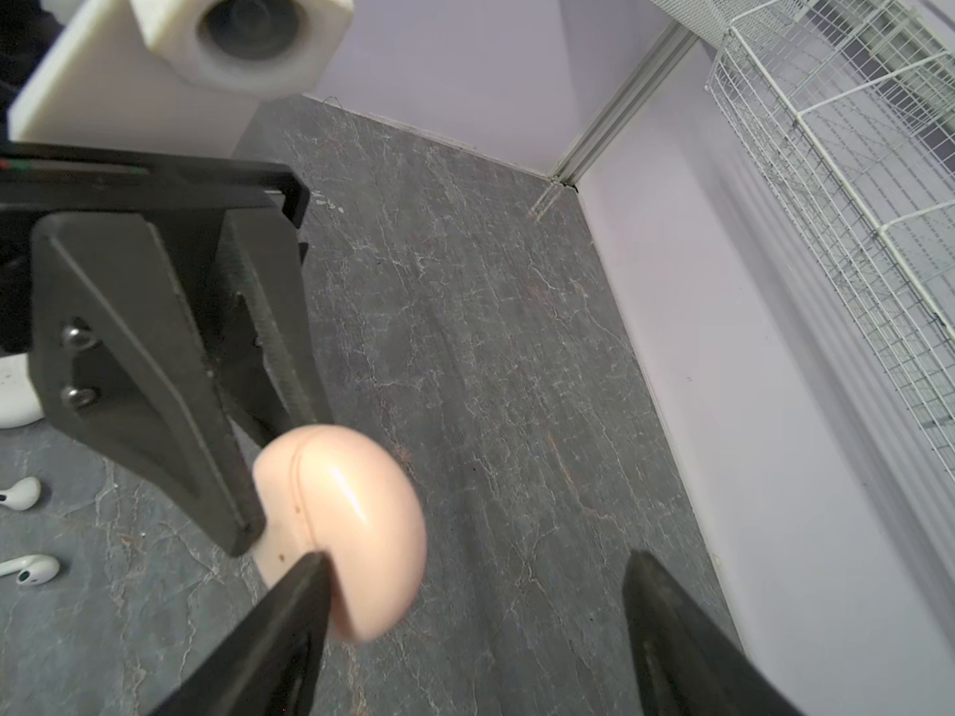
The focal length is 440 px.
Distance from the claw tips to the white earbud at pixel (39, 567) is estimated at 11.1 in.
